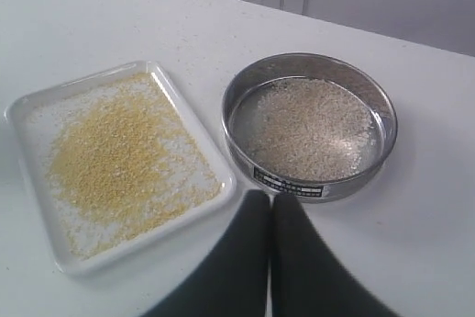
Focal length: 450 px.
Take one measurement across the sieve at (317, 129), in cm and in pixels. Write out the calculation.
Real size ≈ 20.3 cm
Edges: (223, 102), (391, 151)
Size in the image = √((391 - 223)² + (151 - 102)²) = 175 px
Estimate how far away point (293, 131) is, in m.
0.568
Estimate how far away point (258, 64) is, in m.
0.590
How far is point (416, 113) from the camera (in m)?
0.600
